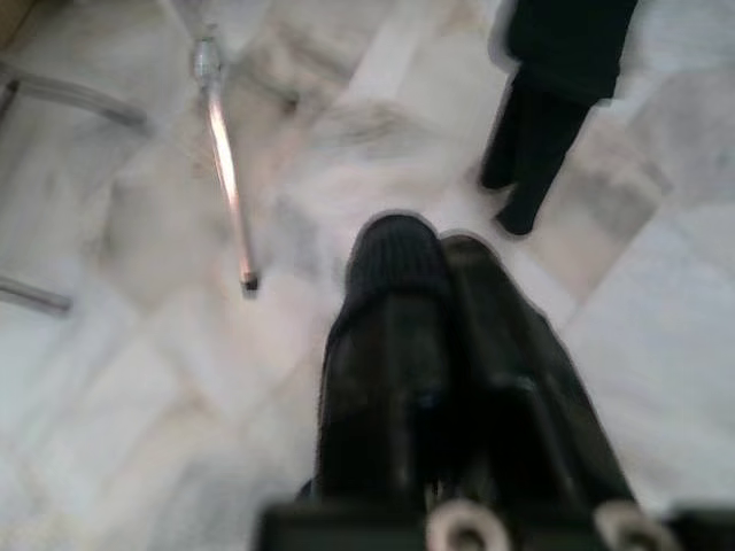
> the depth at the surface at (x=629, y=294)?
The camera sees the surface at (x=629, y=294) at a depth of 75.8 centimetres.
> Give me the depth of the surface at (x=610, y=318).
Measured from the camera, the surface at (x=610, y=318) is 74.1 centimetres away.
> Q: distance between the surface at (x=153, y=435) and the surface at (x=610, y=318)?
The segment joining the surface at (x=153, y=435) and the surface at (x=610, y=318) has a length of 76.6 centimetres.
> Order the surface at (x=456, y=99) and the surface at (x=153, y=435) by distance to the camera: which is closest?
Between the surface at (x=456, y=99) and the surface at (x=153, y=435), the one closer to the camera is the surface at (x=153, y=435).
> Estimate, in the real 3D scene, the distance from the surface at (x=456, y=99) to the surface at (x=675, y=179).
From the surface at (x=456, y=99) to the surface at (x=675, y=179) it is 44.4 centimetres.
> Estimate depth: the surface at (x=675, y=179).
The surface at (x=675, y=179) sits 83.9 centimetres from the camera.
